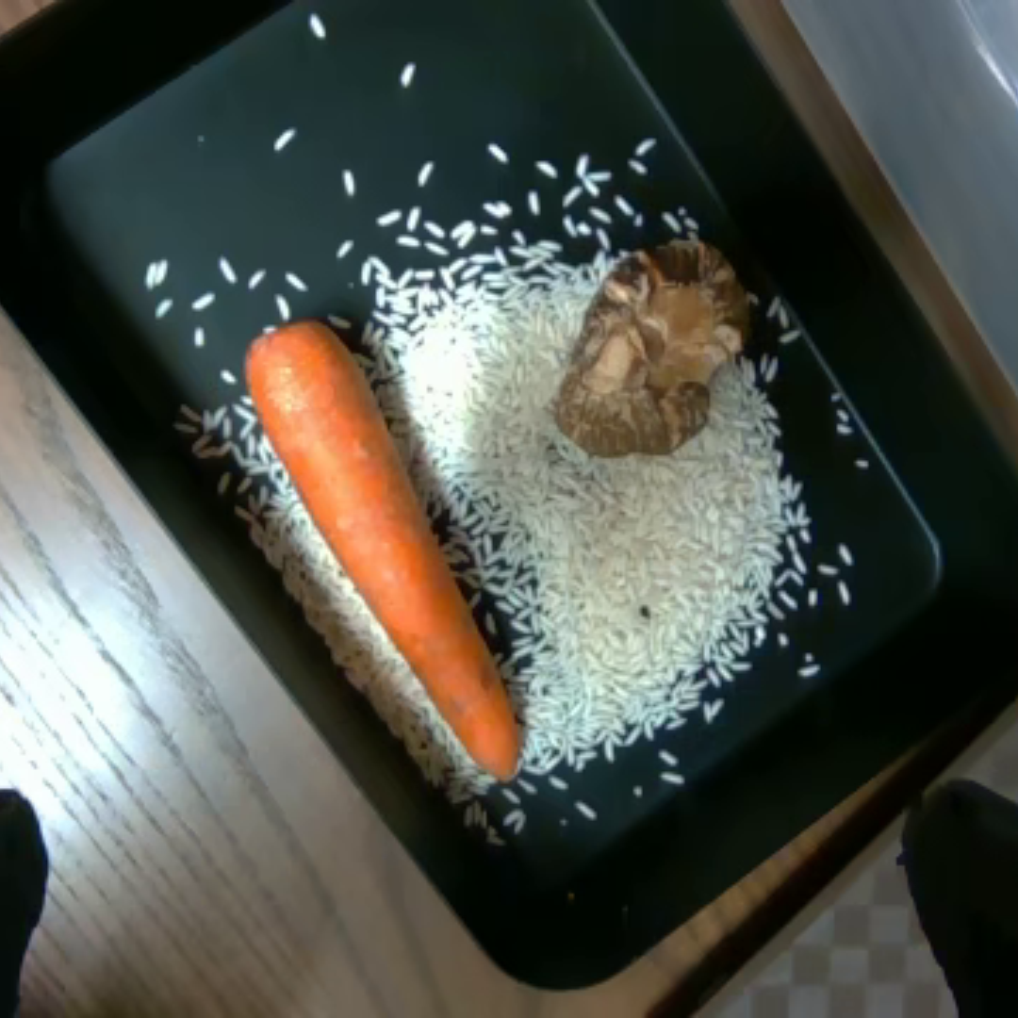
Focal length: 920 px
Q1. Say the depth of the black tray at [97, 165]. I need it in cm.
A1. 24.5

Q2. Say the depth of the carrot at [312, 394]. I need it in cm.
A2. 22.5

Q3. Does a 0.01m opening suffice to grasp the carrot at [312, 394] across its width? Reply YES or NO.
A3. NO.

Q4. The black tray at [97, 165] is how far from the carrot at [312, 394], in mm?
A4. 91

